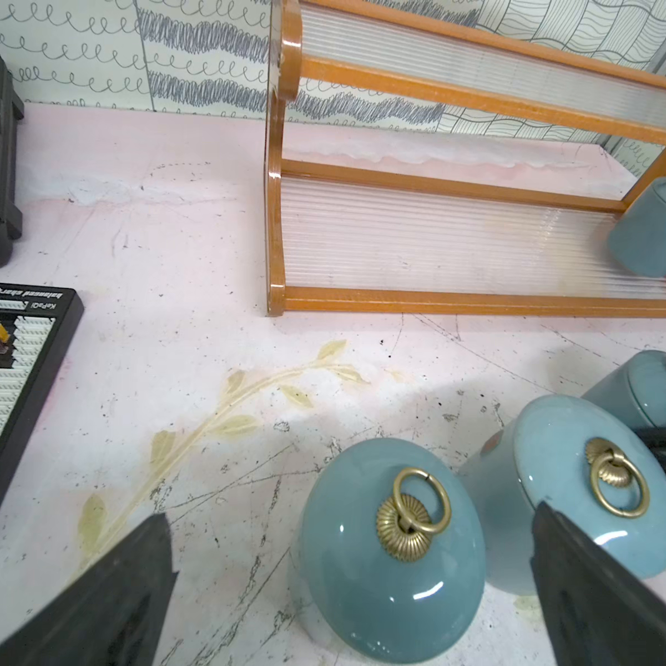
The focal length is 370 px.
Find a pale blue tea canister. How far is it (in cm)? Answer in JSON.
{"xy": [386, 553], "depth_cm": 13.4}
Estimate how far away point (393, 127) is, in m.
0.559
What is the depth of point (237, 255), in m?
0.326
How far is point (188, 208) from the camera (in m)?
0.348
